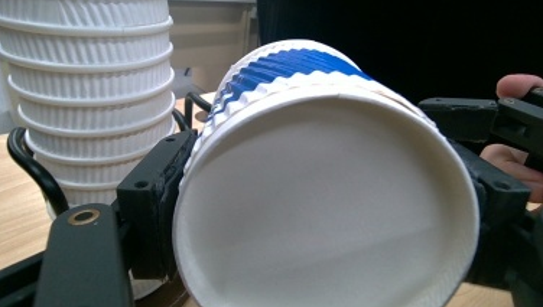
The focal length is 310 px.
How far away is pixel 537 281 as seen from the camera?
0.222ft

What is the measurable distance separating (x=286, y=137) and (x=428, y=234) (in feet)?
0.134

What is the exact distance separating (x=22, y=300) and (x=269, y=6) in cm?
162.3

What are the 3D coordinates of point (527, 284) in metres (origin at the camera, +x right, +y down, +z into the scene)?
(0.058, 0.030, 0.072)

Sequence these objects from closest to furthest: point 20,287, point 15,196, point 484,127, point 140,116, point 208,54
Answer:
point 20,287, point 140,116, point 484,127, point 15,196, point 208,54

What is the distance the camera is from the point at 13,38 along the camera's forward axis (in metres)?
0.130

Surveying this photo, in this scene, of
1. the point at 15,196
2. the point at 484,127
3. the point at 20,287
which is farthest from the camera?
the point at 15,196

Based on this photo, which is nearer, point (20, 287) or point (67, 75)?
point (20, 287)

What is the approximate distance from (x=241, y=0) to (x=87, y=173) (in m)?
1.834

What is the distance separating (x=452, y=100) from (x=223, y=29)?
1.777 metres

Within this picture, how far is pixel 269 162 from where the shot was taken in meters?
0.070

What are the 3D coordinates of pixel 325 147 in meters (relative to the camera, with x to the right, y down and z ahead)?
(0.012, -0.001, 0.069)

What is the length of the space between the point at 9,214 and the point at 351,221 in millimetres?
335

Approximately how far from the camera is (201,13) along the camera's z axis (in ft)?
5.388

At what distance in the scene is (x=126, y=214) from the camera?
0.074 m

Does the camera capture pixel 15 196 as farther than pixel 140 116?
Yes

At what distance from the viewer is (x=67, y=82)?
0.136 m

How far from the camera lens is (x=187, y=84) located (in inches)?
96.73

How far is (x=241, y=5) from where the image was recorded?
178.4 cm

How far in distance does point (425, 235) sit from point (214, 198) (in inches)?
1.98

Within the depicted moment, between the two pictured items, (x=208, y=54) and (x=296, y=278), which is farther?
(x=208, y=54)

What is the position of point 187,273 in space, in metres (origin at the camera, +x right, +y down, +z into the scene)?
(-0.020, 0.028, 0.075)

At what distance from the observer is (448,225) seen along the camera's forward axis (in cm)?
7.3
